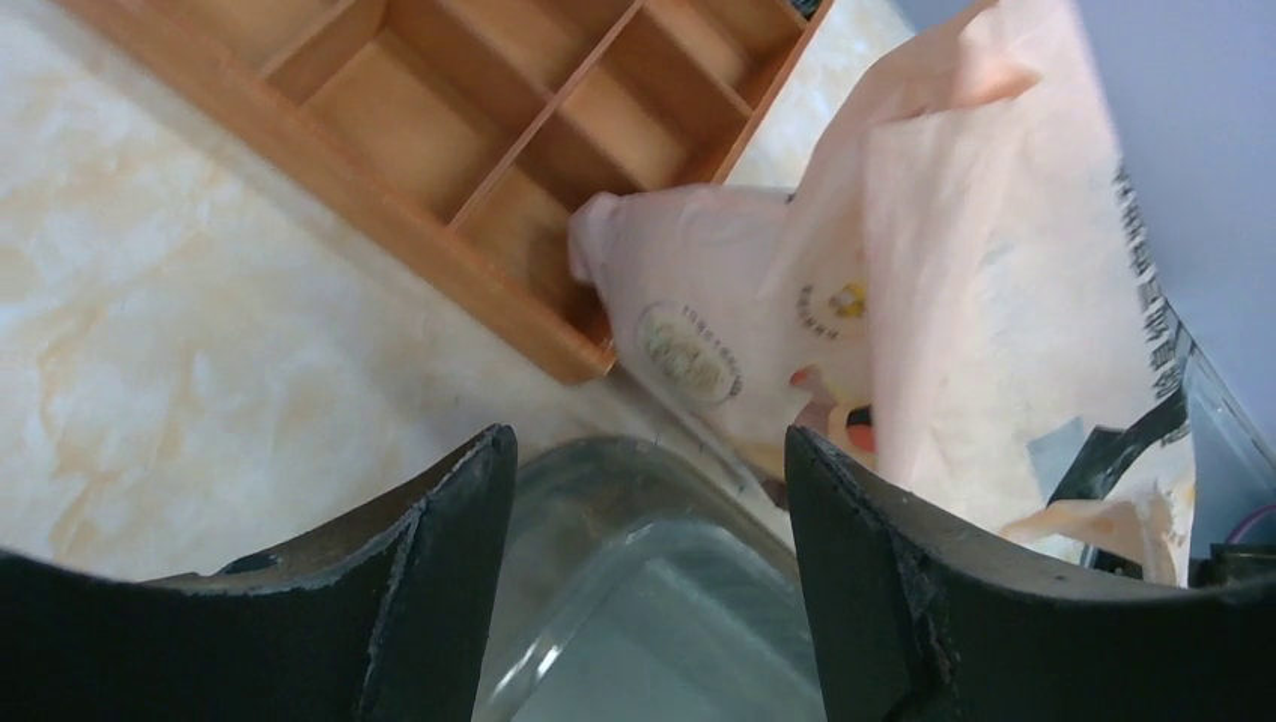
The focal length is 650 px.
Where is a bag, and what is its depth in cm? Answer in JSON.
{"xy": [945, 271], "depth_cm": 15.6}
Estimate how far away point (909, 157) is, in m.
0.141
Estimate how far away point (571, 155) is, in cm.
31.4
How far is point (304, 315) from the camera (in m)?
0.273
